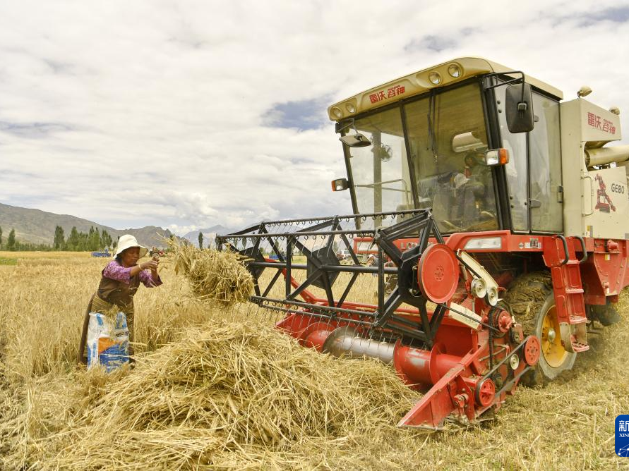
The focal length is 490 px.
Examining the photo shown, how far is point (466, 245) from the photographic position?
172 inches

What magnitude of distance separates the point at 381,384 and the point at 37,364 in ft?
10.9

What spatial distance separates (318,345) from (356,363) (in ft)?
2.45

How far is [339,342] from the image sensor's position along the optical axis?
4479 mm

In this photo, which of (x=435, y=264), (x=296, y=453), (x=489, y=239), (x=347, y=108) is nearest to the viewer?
(x=296, y=453)

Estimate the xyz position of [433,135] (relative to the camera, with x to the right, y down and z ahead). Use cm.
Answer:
(115, -96, 475)

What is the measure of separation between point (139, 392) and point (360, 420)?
4.74 feet

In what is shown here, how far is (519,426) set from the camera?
3592 millimetres

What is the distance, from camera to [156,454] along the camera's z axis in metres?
2.64

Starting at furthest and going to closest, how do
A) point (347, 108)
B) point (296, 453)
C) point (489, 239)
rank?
point (347, 108), point (489, 239), point (296, 453)

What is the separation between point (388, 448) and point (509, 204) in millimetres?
2439

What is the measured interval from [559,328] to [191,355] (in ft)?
11.9

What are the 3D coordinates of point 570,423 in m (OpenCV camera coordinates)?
(1.85, 1.36, 3.56)

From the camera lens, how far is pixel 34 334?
4.96 metres

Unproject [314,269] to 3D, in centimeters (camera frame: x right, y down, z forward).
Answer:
(0, 30, 431)

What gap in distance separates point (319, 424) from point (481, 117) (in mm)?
2934

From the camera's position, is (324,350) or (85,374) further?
(324,350)

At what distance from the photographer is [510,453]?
9.84ft

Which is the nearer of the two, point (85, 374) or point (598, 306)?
point (85, 374)

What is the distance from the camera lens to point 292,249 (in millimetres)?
4314

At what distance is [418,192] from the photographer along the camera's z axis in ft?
16.4

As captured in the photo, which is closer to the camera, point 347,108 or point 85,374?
point 85,374

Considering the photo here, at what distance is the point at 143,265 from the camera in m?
4.09
